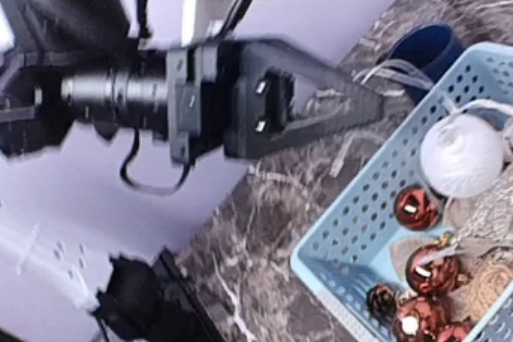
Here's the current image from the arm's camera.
If the blue basket at [341, 259] were picked up and set down at the white woven ball at [461, 151], it would have traveled across the image to the right.
the white woven ball at [461, 151] is the destination; in depth from the camera, the blue basket at [341, 259] goes closer
Toward the blue basket at [341, 259], the white woven ball at [461, 151] must move in the image in this vertical direction: down.
